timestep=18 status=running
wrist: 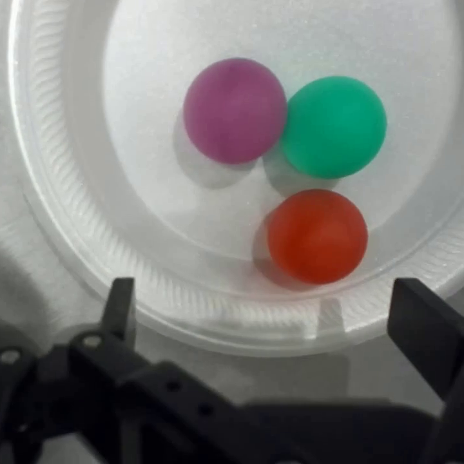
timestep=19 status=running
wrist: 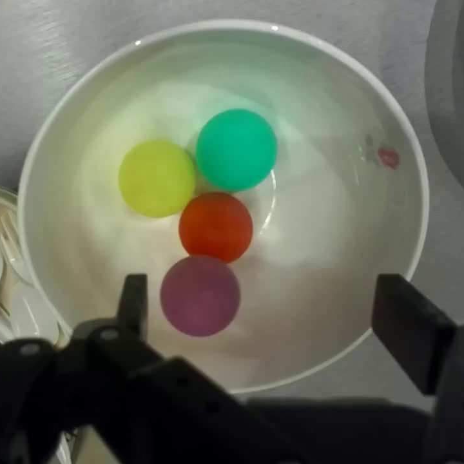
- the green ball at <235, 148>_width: 0.040 metres.
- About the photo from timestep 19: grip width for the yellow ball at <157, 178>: 0.040 metres.
